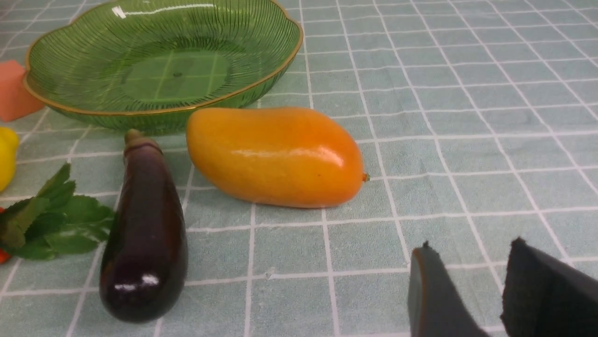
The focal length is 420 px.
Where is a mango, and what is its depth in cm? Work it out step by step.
Position in the image: (275, 157)
Endpoints: (190, 157), (361, 157)
Size in the image = 361 − 190 = 171 px
True size ≈ 11.0 cm
Depth = focal length × true size ÷ size in the image = 420 × 11.0 ÷ 171 = 27.0 cm
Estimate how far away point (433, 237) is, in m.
0.271
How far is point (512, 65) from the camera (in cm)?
42.0
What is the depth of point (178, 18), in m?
0.465
